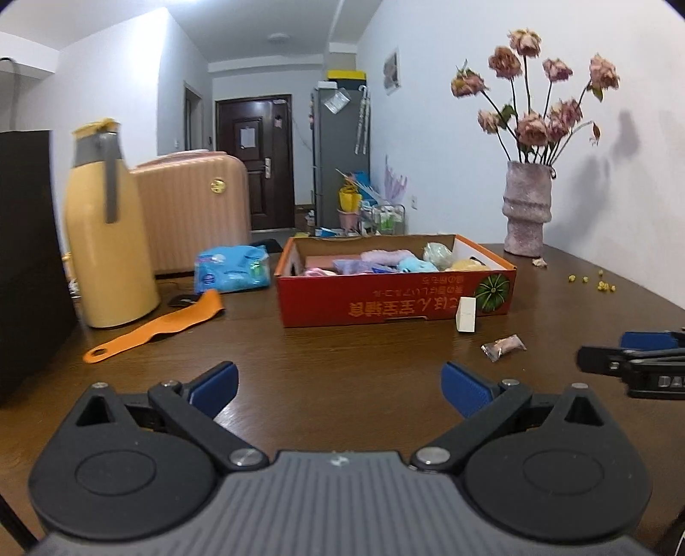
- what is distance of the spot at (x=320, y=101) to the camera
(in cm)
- Looks like 274.2 cm.
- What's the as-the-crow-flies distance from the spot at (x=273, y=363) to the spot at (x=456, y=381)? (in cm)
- I get 24.4 cm.
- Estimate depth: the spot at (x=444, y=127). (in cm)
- Somewhere near 146.8 cm.
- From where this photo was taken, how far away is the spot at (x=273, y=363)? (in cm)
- Estimated at 33.1 cm.
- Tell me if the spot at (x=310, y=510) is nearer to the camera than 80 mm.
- yes
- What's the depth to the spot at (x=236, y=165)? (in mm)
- 564 mm, roughly.
